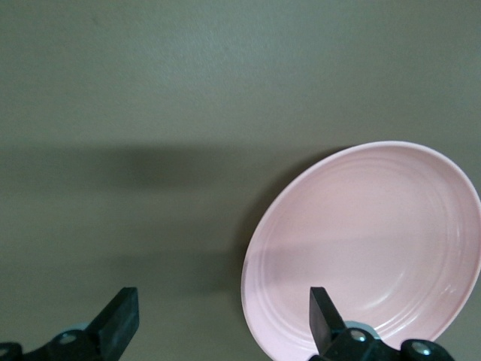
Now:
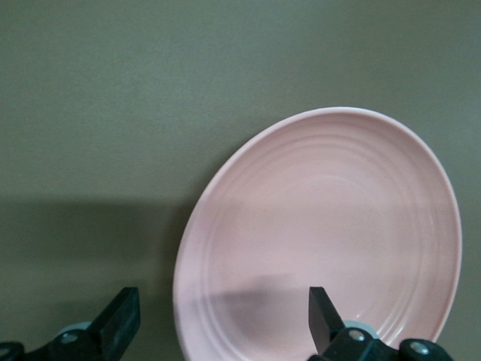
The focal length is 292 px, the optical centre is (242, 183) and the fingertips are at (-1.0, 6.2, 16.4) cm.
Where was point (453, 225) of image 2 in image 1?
[477, 243]
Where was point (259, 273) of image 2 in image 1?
[302, 256]
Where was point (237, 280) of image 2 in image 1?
[286, 258]
